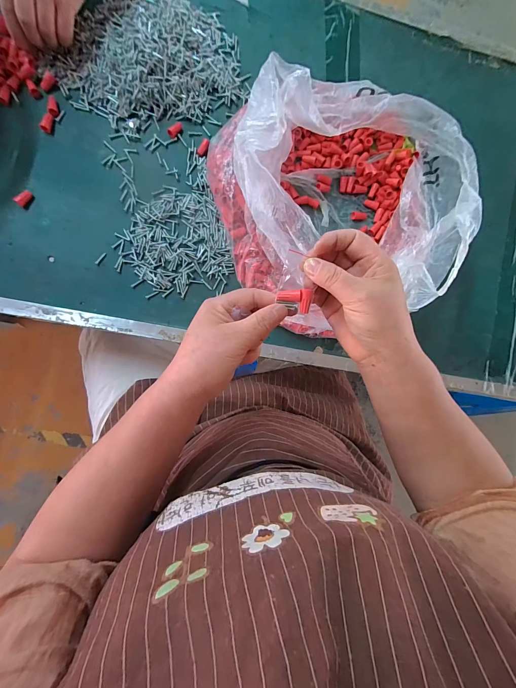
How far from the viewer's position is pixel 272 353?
436mm

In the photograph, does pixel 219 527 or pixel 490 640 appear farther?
pixel 219 527

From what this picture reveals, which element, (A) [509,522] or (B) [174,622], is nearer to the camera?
(B) [174,622]

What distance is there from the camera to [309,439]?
1.156 feet

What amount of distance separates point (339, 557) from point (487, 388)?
468mm

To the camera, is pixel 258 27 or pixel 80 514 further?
pixel 258 27

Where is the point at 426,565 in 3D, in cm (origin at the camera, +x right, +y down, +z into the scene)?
(10.1, 13.4, 17.6)

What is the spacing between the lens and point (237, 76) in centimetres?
44.1

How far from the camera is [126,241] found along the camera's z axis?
41.0 centimetres

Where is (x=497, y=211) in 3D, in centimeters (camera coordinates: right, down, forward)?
(41.5, -23.0, 50.5)

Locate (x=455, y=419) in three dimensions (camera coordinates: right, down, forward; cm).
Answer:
(18.3, 7.0, 27.0)

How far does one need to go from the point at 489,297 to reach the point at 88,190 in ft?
2.11

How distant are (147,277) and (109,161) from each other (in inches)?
6.76

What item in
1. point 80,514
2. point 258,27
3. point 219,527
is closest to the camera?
point 219,527

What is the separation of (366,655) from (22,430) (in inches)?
50.37

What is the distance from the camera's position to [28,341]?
1046 millimetres

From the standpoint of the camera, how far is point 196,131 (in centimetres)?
43.3

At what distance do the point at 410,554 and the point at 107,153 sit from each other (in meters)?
0.55

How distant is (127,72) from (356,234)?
0.40m

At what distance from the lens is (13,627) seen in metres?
0.18

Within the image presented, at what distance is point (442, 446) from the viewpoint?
264 millimetres

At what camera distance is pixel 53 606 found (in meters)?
0.20

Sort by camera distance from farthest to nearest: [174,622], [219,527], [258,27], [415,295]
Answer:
[258,27]
[415,295]
[219,527]
[174,622]
